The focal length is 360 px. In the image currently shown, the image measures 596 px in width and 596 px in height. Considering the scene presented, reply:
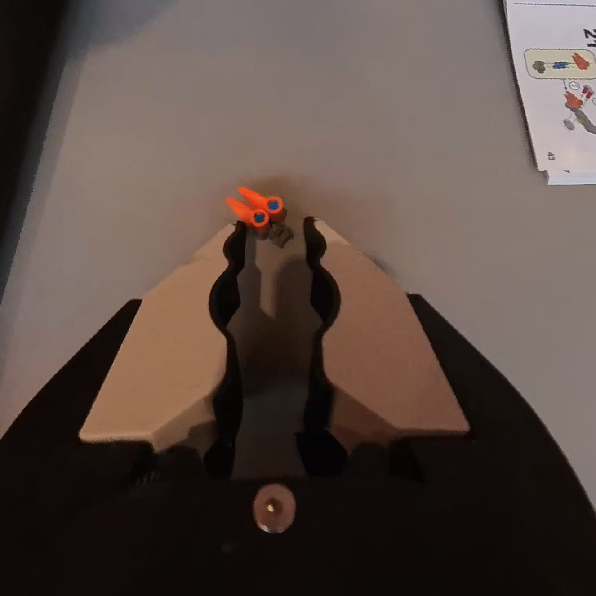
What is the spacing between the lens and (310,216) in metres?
0.158

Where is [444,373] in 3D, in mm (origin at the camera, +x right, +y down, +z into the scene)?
(29, 15, 78)

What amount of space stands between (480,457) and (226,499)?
0.042m

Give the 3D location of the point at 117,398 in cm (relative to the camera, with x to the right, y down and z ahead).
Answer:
(-3.5, 1.9, 7.0)

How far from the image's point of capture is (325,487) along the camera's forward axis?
0.056m

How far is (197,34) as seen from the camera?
17.5cm

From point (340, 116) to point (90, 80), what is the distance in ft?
0.420

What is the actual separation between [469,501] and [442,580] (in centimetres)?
1.4

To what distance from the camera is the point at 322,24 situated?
0.179m

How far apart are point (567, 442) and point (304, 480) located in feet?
0.436

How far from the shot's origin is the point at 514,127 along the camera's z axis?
0.171 meters

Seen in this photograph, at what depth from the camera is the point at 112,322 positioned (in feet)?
0.282

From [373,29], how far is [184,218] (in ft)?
0.469

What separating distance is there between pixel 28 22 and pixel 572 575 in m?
0.254

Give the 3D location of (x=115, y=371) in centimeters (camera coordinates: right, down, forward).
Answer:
(-3.8, 1.4, 7.5)

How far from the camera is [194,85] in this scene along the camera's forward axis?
168 mm

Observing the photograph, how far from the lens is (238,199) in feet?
0.515

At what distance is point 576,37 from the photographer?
18.0cm
